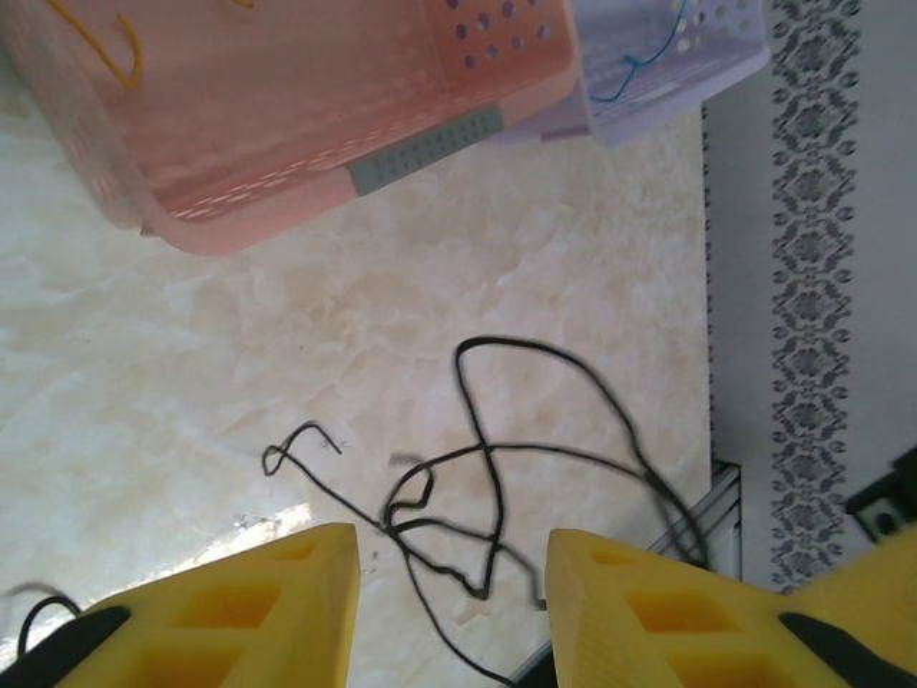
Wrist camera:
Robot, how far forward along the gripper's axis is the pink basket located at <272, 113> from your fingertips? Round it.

Estimated 8 in.

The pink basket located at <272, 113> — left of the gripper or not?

Yep.

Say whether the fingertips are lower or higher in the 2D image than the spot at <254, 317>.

The fingertips are lower in the 2D image.

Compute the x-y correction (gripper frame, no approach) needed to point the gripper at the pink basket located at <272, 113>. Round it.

The gripper should go 3 in left and 2 in up.

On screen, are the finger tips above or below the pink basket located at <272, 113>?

The finger tips appear below the pink basket located at <272, 113> in the photo.

